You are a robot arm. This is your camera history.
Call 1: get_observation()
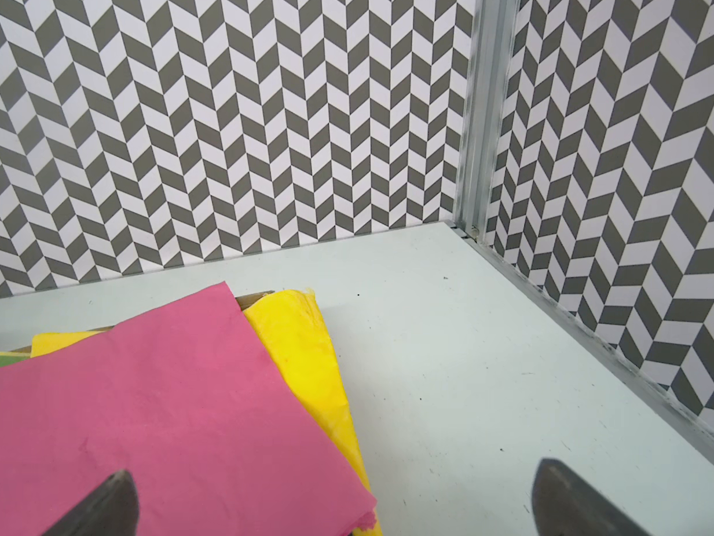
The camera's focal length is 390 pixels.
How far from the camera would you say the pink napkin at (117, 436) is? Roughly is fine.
8 inches.
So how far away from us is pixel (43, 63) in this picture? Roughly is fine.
Close to 14 inches.
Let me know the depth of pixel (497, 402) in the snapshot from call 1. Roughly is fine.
About 11 inches from the camera.
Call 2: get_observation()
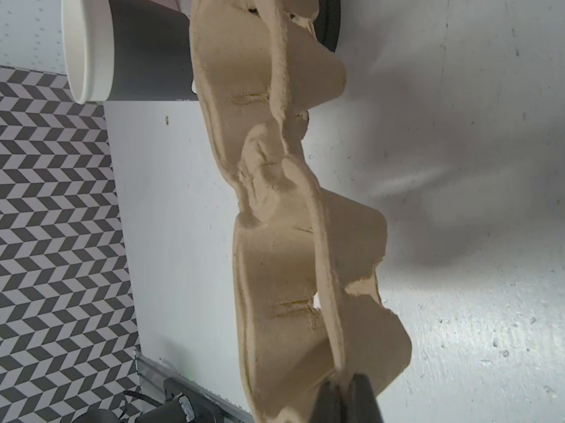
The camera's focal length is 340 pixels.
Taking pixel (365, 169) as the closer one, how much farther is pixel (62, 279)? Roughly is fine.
Around 20 inches, I think.
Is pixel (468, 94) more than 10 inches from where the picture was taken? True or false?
false
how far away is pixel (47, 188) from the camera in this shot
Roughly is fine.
About 28 inches from the camera.
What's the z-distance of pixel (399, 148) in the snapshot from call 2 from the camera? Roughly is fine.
7 inches from the camera.
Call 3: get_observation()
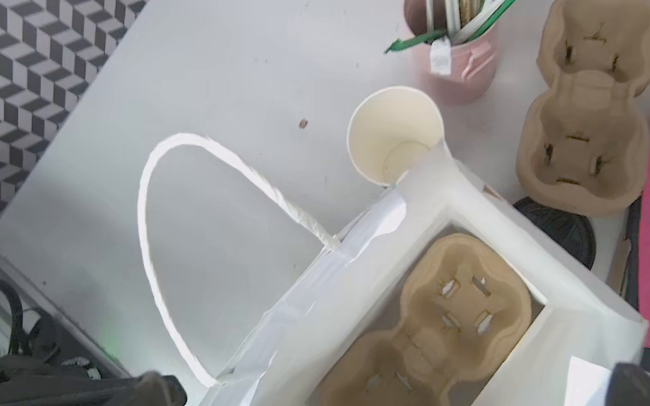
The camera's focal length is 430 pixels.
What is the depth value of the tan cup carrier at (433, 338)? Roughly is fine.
Its depth is about 16 inches.
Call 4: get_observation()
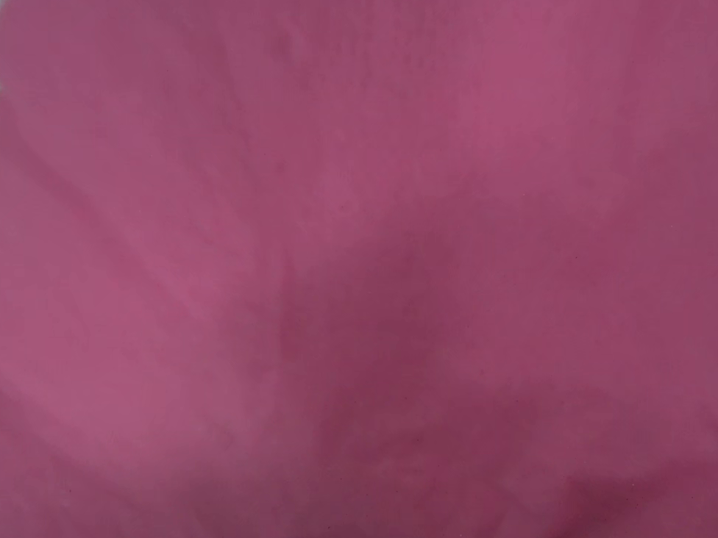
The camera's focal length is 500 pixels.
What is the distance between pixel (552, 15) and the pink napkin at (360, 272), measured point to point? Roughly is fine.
Roughly 2 inches.
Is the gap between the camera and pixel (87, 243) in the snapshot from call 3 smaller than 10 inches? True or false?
false
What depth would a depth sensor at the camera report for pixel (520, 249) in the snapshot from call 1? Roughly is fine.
Estimated at 20 inches.
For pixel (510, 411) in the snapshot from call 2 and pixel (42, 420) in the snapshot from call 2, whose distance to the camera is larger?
Pixel (42, 420) in the snapshot from call 2, I'd say.
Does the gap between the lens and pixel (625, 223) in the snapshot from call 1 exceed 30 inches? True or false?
false
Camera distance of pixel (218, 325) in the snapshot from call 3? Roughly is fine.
Roughly 20 inches from the viewpoint.
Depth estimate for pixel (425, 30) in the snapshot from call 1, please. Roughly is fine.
Close to 18 inches.
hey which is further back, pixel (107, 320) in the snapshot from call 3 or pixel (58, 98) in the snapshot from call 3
Pixel (58, 98) in the snapshot from call 3 is more distant.
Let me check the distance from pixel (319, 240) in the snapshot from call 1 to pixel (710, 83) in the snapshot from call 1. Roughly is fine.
Roughly 15 inches.
